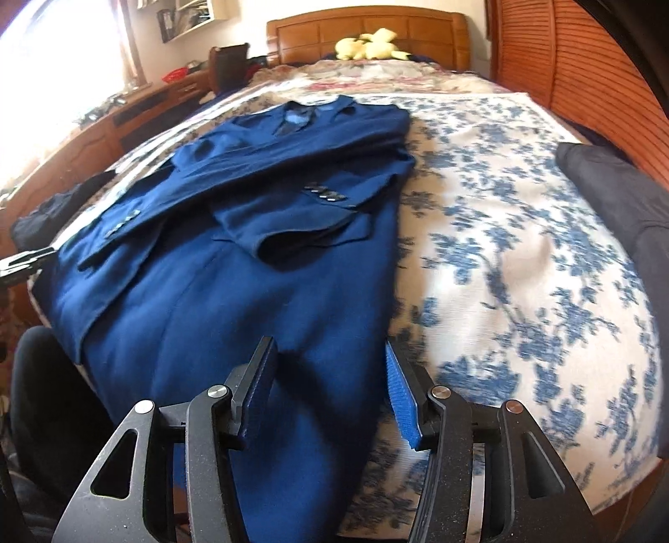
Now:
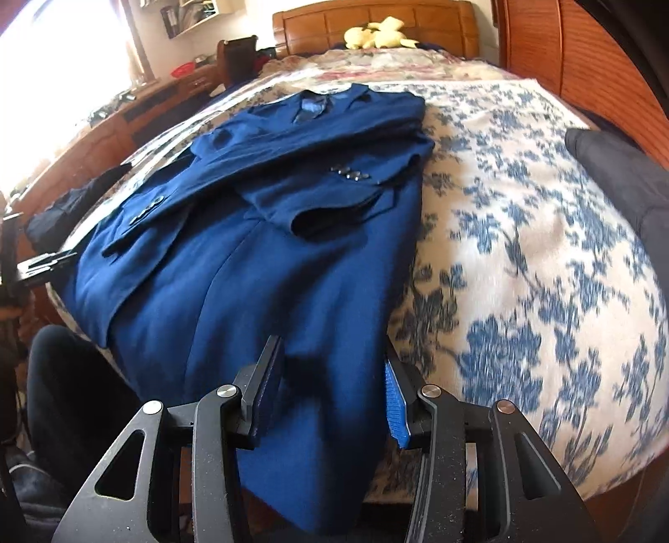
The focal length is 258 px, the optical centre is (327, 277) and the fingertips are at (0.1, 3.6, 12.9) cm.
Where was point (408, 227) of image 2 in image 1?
[380, 255]
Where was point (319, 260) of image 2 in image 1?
[284, 287]
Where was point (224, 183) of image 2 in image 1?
[198, 199]
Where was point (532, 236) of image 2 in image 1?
[516, 262]
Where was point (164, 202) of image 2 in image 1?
[138, 217]
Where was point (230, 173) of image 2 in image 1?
[204, 190]
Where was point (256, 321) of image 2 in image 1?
[218, 350]
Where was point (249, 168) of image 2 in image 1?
[223, 184]
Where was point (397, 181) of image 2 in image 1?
[373, 203]
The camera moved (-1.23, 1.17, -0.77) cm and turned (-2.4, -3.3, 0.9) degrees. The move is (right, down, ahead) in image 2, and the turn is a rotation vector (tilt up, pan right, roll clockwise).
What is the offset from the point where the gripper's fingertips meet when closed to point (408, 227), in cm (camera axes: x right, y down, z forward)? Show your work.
Same point in image 1: (380, 255)
Lens distortion: too large to triangulate
Depth by eye ≈ 15.4 cm
Right of the camera ≈ 5.1 cm
Down from the camera ≈ -3.1 cm
From the fingertips = (right, down, depth) - fingertips = (5.1, -3.1, 15.4) - (0.1, 3.6, 12.9) = (5.0, -6.7, 2.5) cm
Would the fingertips close on that exact spot? no
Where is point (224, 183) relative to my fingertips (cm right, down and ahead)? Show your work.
Same point in image 1: (198, 199)
Lens distortion: too large to triangulate
Depth by eye ≈ 23.1 cm
Right of the camera ≈ -10.3 cm
Down from the camera ≈ -9.4 cm
From the fingertips = (right, down, depth) - fingertips = (-10.3, -9.4, 23.1) - (0.1, 3.6, 12.9) = (-10.4, -13.0, 10.2) cm
Would the fingertips close on that exact spot? no
